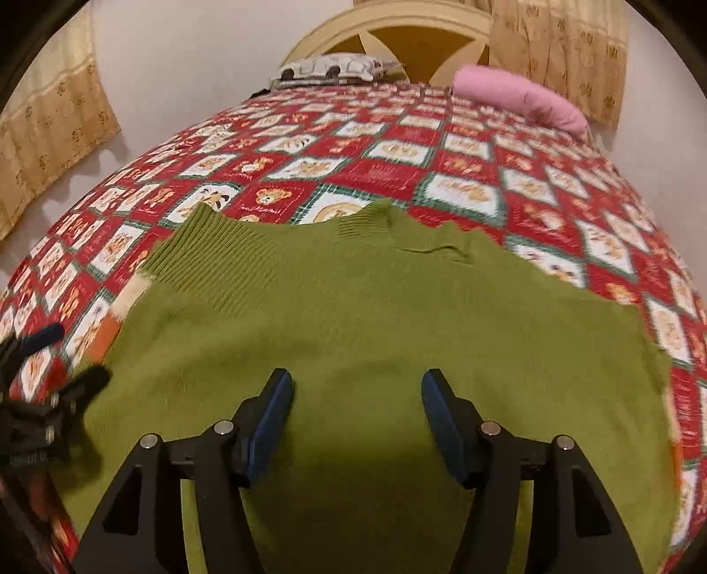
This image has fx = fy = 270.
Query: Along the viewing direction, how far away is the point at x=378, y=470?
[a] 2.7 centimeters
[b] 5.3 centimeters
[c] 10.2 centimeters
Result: [c] 10.2 centimeters
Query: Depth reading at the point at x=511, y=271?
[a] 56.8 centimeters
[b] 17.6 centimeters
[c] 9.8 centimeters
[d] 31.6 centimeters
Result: [b] 17.6 centimeters
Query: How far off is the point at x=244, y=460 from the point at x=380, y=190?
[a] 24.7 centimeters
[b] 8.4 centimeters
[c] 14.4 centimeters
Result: [a] 24.7 centimeters
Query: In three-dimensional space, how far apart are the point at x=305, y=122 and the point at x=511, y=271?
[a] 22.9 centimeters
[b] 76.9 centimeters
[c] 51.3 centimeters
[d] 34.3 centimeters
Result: [c] 51.3 centimeters
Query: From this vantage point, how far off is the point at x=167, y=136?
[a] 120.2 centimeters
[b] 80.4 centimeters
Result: [a] 120.2 centimeters
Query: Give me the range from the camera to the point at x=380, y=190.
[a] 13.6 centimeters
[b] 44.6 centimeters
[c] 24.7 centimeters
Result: [c] 24.7 centimeters
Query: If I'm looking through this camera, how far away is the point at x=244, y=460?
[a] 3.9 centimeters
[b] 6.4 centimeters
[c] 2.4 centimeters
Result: [b] 6.4 centimeters
